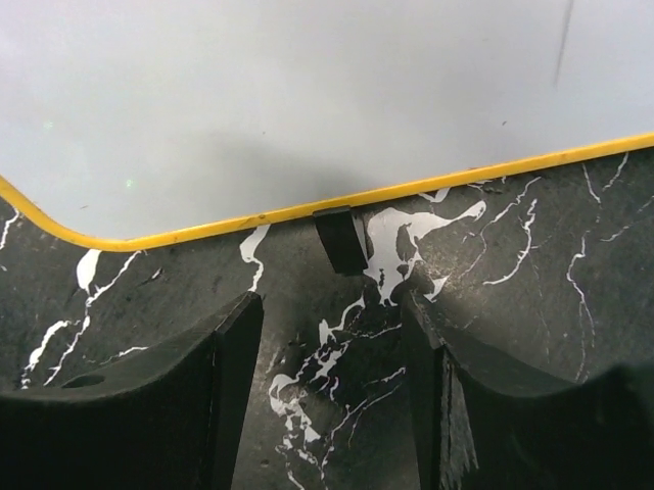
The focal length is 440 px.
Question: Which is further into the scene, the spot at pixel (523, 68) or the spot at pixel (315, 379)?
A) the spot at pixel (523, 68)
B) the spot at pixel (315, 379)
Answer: B

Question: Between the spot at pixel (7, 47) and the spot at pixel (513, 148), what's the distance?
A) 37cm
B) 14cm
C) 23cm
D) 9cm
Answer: B

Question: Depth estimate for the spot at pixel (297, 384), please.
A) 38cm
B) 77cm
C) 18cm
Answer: C

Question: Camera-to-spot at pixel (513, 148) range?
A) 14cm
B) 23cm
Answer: A

